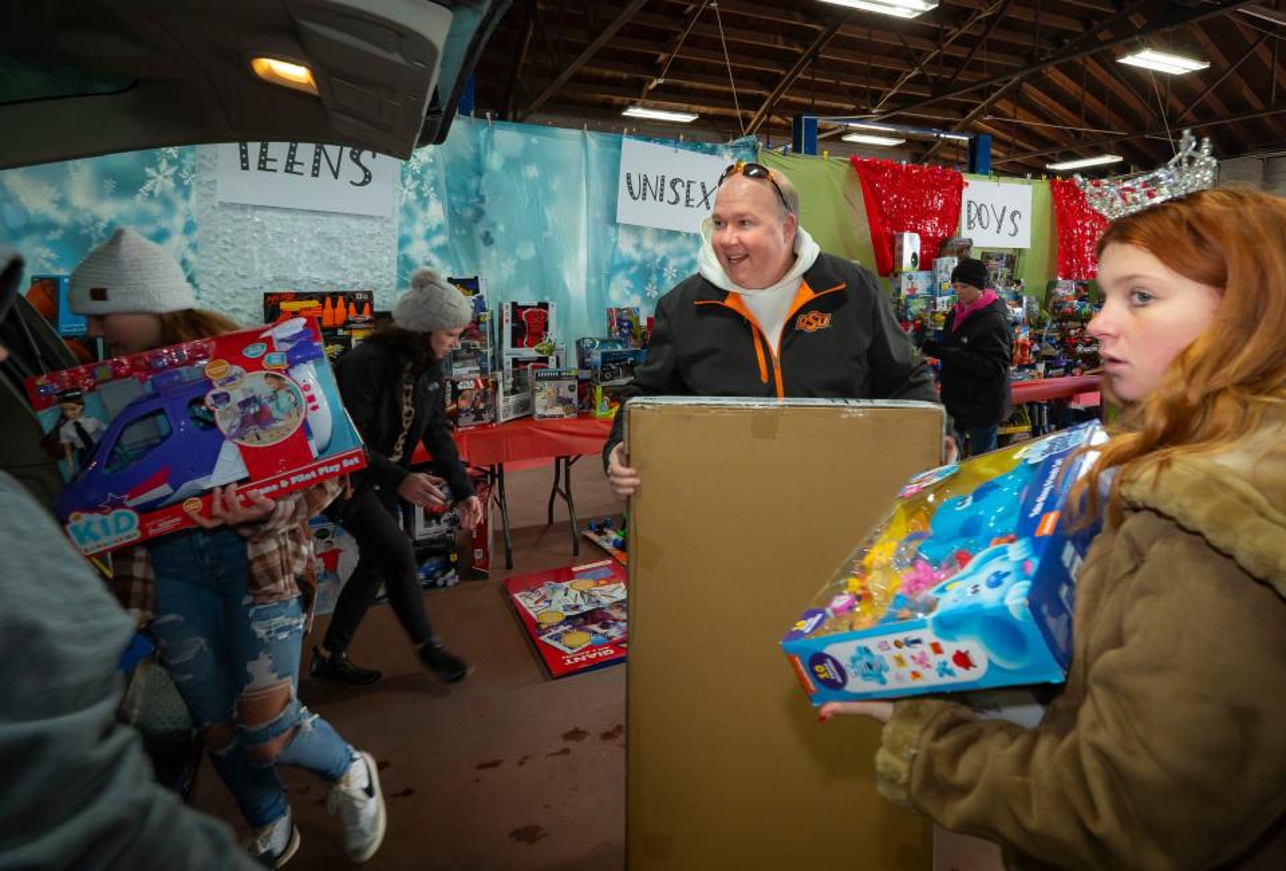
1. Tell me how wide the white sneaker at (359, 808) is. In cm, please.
About 10.0 cm across.
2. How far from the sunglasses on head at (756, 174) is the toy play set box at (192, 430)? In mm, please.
Approximately 1001 mm.
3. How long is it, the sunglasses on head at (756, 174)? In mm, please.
Maybe 136 mm.
